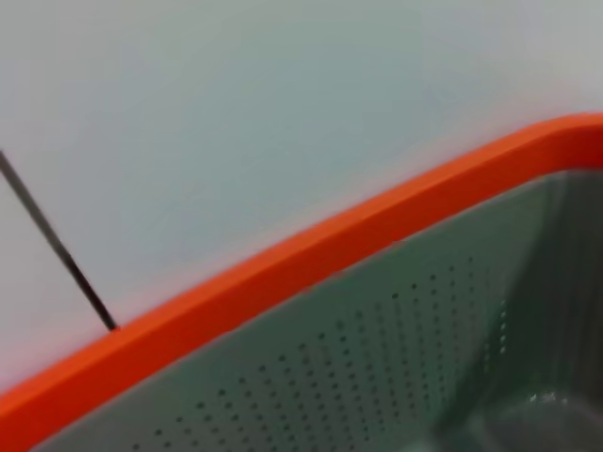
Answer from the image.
How much farther than point (213, 39) is point (255, 182) from the camera? (Unit: metres) Just the number.
Answer: 0.032
For point (59, 170) and point (141, 422), which is farther from the camera?
Answer: point (141, 422)
I want the one farther from the camera, point (427, 235) or point (137, 280).
Answer: point (427, 235)
Give me the depth of point (401, 274). (Unit: metres) Just the number.
Answer: 0.255
